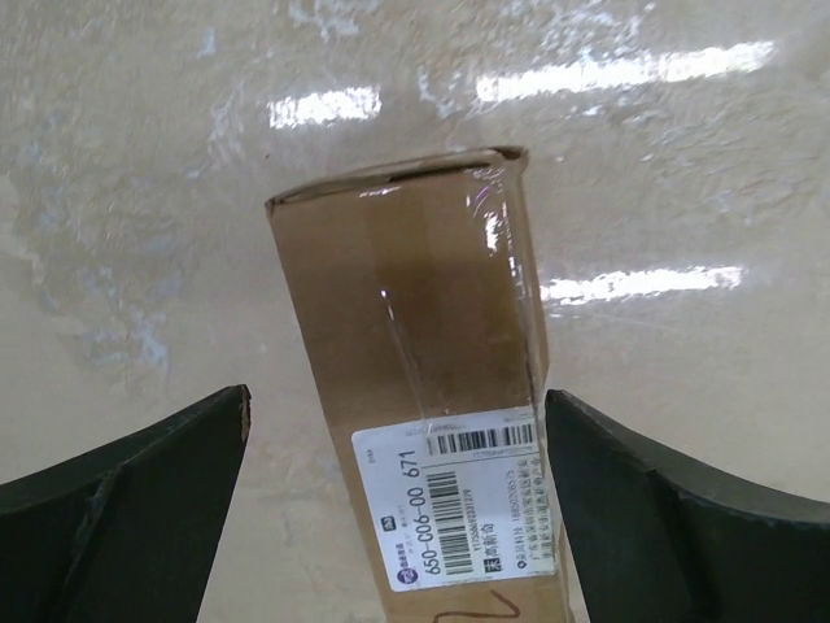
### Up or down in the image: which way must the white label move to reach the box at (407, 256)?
Up.

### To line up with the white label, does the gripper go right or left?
Right.

